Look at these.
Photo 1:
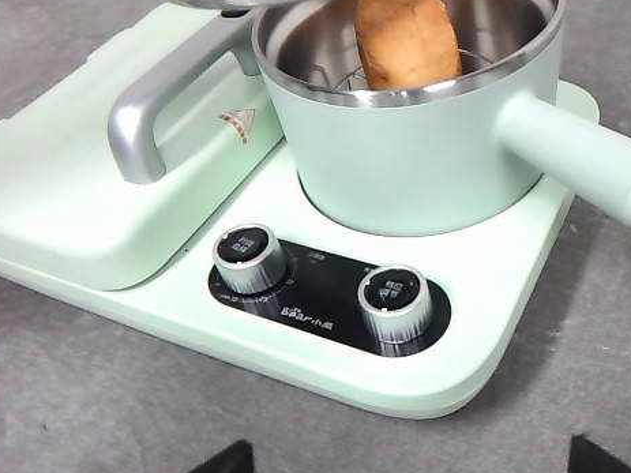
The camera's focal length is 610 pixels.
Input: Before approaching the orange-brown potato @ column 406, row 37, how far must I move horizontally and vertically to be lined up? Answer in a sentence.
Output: To face the orange-brown potato @ column 406, row 37 head-on, the hand should translate 0.1 centimetres left and 8.8 centimetres up.
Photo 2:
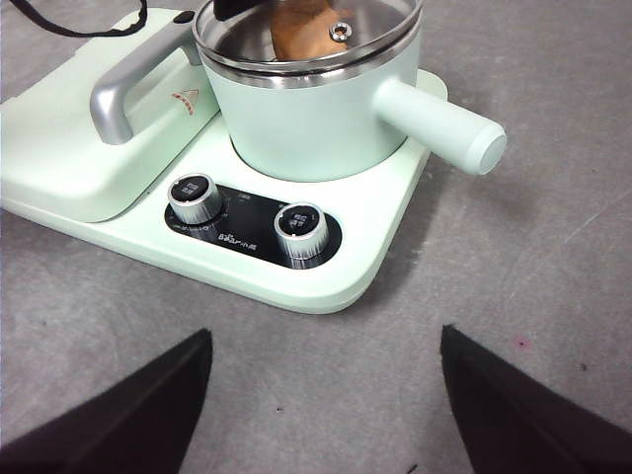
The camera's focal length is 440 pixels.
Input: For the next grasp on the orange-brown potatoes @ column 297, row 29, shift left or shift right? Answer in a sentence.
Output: Horizontally, the orange-brown potatoes @ column 297, row 29 are offset from the gripper to the left.
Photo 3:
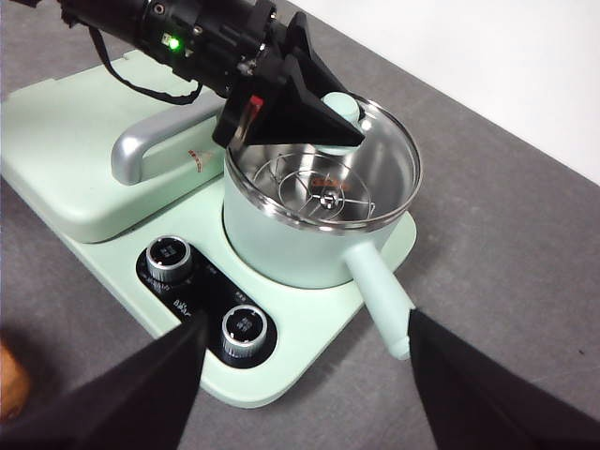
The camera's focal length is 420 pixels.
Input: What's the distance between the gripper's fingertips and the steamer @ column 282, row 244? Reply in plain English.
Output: Distance from the fingertips to the steamer @ column 282, row 244: 19.0 centimetres.
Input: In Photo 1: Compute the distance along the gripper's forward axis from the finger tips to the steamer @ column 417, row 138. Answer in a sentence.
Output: The remaining forward travel before the fingers are even with the steamer @ column 417, row 138 is 18.7 centimetres.
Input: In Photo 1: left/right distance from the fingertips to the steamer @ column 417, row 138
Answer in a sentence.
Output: In the left-right direction, the steamer @ column 417, row 138 is displaced from the claw by 0.4 centimetres right.
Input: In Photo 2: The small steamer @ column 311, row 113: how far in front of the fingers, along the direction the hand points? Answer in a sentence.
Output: Along where the gripper points, the separation between its tips and the small steamer @ column 311, row 113 is 18.8 centimetres.
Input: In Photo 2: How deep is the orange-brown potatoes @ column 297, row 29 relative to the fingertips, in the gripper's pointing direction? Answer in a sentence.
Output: Looking down the gripper's axis, the fingertips are behind the orange-brown potatoes @ column 297, row 29 by 23.9 centimetres.
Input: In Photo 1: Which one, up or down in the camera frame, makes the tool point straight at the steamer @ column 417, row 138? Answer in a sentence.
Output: The gripper, to aim squarely at the steamer @ column 417, row 138, must move in the image up.
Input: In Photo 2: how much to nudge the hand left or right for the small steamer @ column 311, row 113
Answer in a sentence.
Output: To be in line with the small steamer @ column 311, row 113, the fingertips should slide 0.8 centimetres left.
